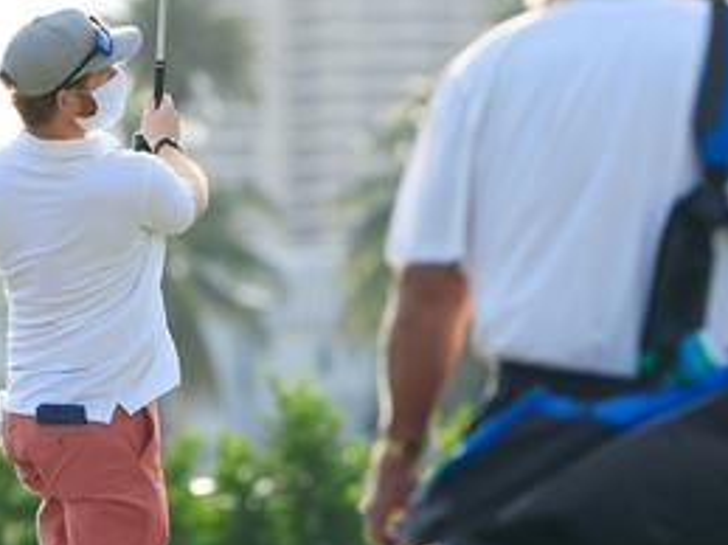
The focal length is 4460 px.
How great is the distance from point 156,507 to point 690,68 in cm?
362

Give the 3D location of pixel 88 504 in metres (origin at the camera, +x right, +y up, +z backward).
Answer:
(-0.61, -0.51, -9.80)

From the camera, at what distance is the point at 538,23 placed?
262 inches

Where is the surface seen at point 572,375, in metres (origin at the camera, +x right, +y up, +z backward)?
(0.30, -0.15, -6.52)

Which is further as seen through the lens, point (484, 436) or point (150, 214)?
point (150, 214)

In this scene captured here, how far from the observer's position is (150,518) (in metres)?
9.87

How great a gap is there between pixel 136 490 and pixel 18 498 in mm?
16776

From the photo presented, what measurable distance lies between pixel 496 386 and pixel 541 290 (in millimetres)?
166

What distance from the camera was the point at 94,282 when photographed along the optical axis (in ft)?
32.3

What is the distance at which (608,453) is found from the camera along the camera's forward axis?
246 inches

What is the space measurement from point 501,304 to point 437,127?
288mm

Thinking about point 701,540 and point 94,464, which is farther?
point 94,464

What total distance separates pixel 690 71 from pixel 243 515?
20.8m

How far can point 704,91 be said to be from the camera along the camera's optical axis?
6.49 metres

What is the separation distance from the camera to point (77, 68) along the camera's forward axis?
9747 millimetres

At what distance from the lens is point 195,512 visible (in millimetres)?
26509

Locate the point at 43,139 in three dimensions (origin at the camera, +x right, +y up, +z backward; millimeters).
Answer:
(-705, 294, -9813)

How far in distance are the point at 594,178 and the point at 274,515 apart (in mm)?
20670

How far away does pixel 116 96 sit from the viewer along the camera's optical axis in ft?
32.6

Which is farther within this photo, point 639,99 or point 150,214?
point 150,214

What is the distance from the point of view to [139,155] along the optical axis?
32.1 ft
